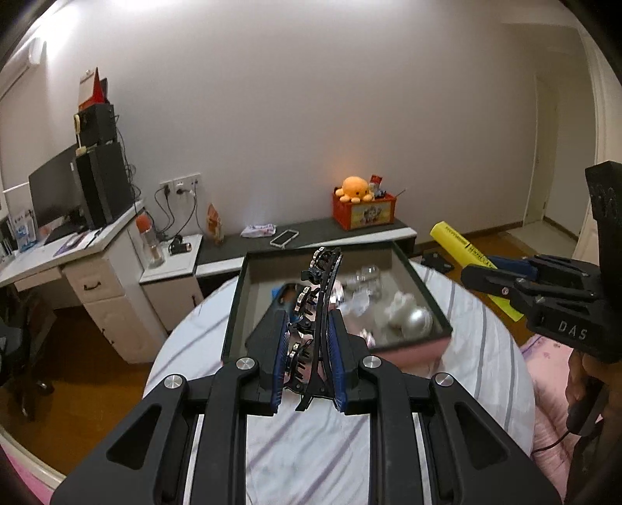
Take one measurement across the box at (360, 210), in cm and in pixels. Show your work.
True span ≈ 36.4 cm
Edges: (332, 210), (394, 212)
Apparent span = sqrt((394 - 332)^2 + (212 - 210)^2) = 62 px
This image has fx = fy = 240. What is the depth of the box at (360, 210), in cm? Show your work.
Distance from the camera = focal length * true span / apparent span = 240 * 36.4 / 62 = 140.9 cm
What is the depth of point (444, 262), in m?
1.599
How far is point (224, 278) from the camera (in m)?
1.072
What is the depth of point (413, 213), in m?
1.629
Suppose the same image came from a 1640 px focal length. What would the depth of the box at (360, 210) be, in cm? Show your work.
Distance from the camera = focal length * true span / apparent span = 1640 * 36.4 / 62 = 962.8 cm
